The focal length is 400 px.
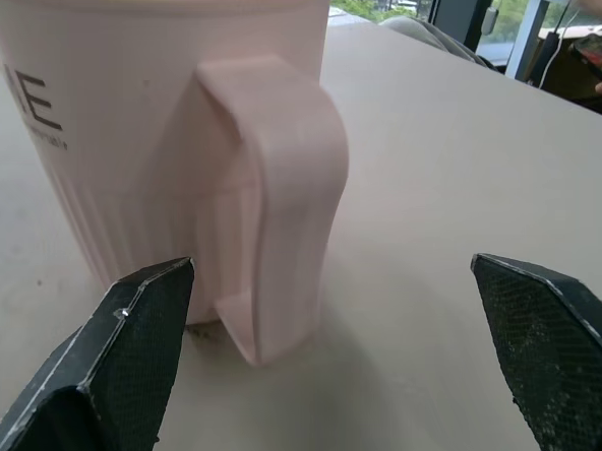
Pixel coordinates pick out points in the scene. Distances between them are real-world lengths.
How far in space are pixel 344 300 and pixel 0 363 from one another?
0.105 metres

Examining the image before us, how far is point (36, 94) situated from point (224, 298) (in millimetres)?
72

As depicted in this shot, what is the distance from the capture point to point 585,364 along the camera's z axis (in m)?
0.065

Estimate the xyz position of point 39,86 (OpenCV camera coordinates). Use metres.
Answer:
(-0.052, -0.028, 0.078)

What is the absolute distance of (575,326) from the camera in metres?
0.067

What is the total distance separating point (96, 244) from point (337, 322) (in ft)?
0.247

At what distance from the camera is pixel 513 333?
84mm

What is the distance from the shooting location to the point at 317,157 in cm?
7.5

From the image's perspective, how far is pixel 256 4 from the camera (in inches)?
3.00

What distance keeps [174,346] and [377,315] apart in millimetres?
72

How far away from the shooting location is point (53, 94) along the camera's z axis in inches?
3.05

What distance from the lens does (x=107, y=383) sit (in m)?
0.059

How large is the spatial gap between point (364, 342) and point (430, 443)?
3.2cm

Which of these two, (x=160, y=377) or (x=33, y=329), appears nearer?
(x=160, y=377)

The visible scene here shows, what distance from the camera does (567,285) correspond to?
0.073 meters

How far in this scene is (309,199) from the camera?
7.8cm

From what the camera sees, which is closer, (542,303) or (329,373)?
(542,303)

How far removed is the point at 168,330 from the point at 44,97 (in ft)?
0.176

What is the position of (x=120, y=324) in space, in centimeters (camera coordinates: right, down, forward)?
(-2.9, 1.6, 6.4)

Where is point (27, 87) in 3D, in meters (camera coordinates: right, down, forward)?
(-0.056, -0.028, 0.079)
